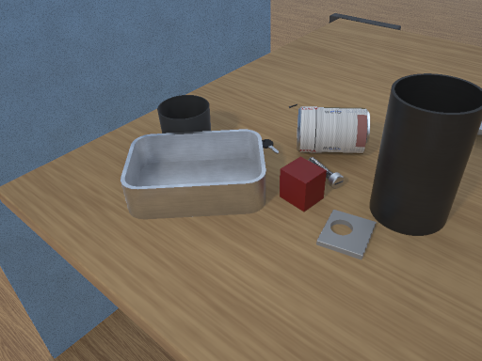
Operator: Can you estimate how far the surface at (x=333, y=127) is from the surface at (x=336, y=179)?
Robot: 3 in
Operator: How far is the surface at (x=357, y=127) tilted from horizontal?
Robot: 50°
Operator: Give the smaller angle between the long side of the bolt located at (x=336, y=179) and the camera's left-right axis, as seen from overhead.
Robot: 61°
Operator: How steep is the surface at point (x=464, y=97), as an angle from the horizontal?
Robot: 90°
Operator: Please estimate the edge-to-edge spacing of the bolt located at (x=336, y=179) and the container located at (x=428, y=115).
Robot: 2 in
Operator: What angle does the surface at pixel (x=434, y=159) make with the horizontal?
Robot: 90°
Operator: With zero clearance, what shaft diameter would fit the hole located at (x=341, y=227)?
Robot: 1 in
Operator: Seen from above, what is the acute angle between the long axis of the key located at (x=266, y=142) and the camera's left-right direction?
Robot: 60°
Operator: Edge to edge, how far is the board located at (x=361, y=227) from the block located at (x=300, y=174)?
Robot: 1 in
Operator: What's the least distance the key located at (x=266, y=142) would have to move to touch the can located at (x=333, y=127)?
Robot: 1 in
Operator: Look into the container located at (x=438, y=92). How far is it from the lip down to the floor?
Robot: 7 in
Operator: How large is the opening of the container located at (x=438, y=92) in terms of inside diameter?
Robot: 4 in
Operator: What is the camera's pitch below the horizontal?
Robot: 38°
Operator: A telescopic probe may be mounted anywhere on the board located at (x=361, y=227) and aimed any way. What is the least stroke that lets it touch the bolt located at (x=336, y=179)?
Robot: 2 in
